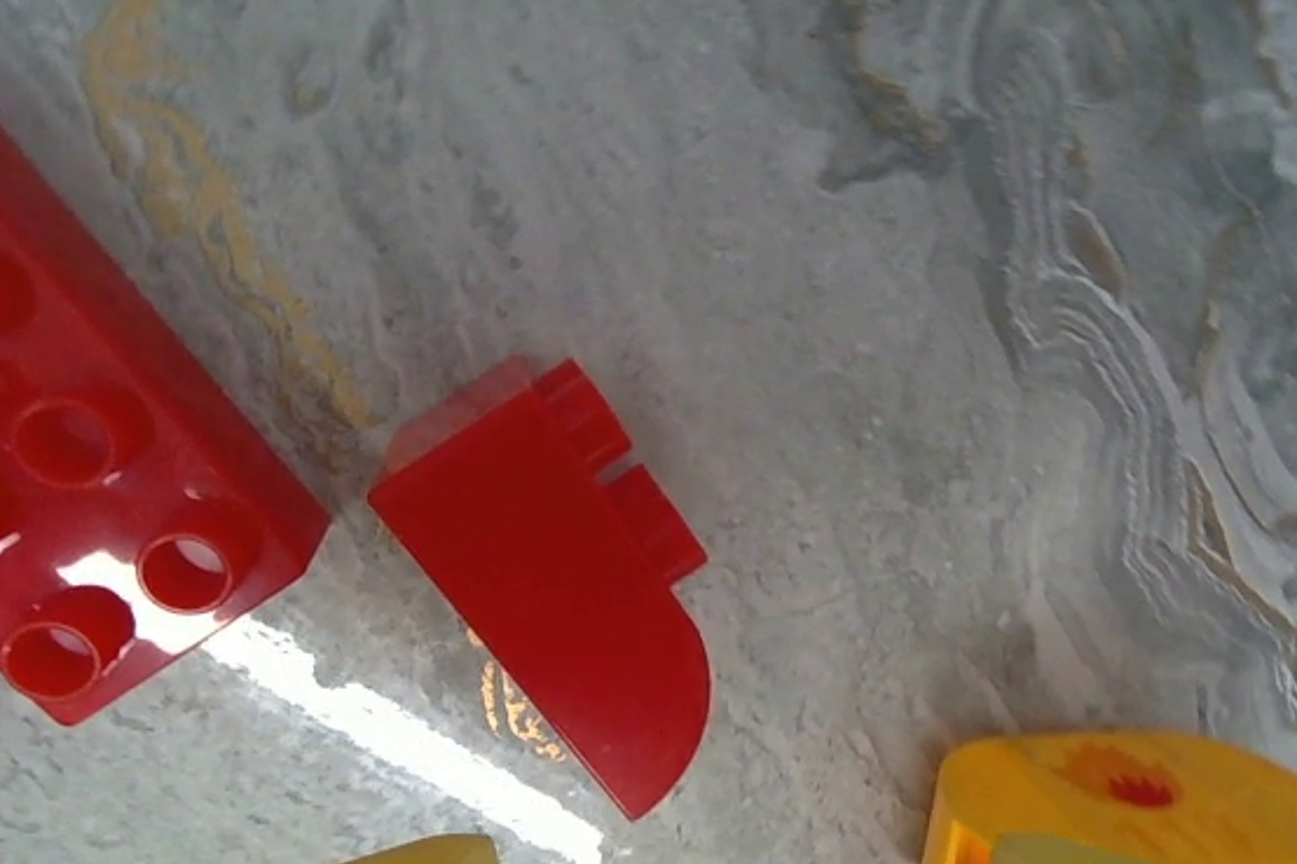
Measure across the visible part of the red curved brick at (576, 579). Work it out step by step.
Real size ~ 2.6 cm
Edge pixels: (490, 650), (671, 502)
Size in the image = sqrt((671 - 490)**2 + (650 - 502)**2) = 234 px
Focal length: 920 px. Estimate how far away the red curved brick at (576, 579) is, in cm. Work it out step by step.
Depth = focal length * real size / size in the image = 920 * 2.6 / 234 = 10.2 cm
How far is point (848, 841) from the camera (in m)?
0.154
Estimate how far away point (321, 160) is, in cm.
10.5
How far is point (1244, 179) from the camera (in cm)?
13.5
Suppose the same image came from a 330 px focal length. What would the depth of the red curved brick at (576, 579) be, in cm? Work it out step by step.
Depth = focal length * real size / size in the image = 330 * 2.6 / 234 = 3.7 cm
